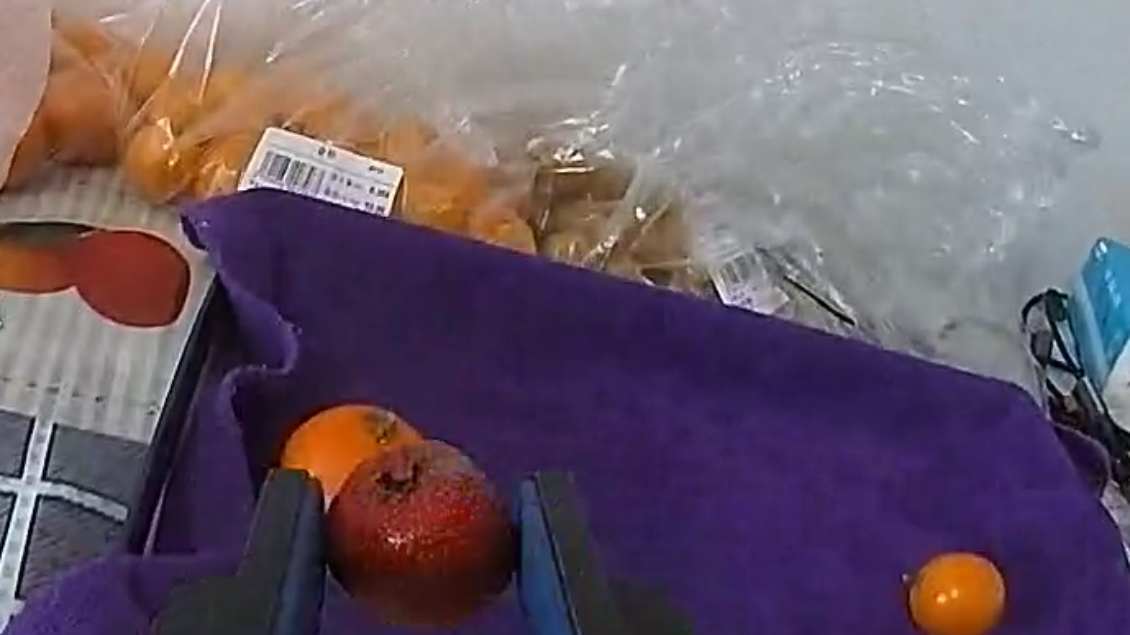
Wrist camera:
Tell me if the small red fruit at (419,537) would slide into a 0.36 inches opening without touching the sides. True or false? false
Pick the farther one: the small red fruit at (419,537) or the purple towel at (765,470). the purple towel
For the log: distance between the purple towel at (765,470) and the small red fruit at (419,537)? 10.4 inches
